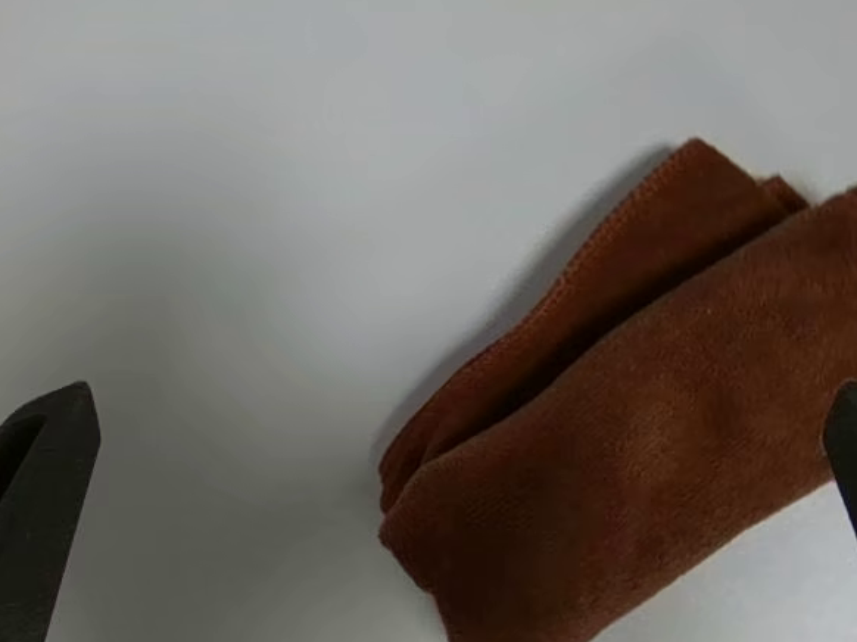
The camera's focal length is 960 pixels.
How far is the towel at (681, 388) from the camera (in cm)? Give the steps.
Real size ≈ 8.4 cm
Endpoints: (587, 241), (764, 517)
Apparent size = √((764 − 587)² + (517 − 241)²) = 328 px
Depth = focal length × real size / apparent size = 960 × 8.4 / 328 = 24.6 cm
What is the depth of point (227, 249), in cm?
30.0
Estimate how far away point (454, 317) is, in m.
0.286
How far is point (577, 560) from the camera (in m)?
0.223
